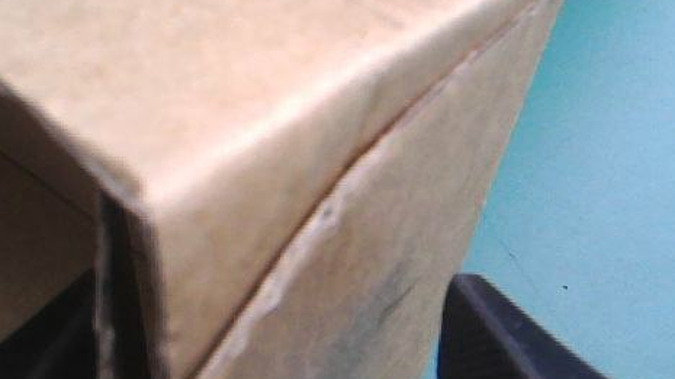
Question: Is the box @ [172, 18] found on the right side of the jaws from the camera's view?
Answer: no

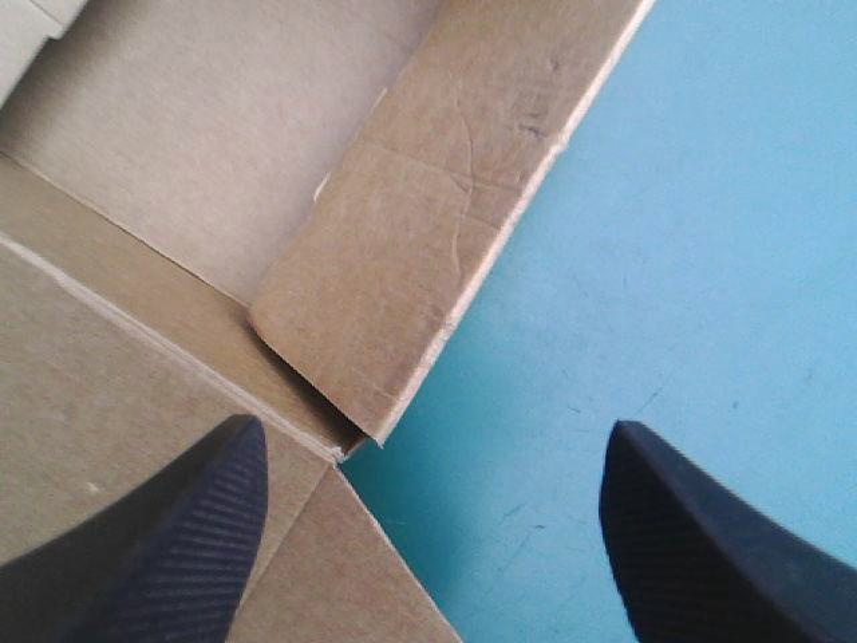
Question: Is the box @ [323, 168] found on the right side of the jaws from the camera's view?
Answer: no

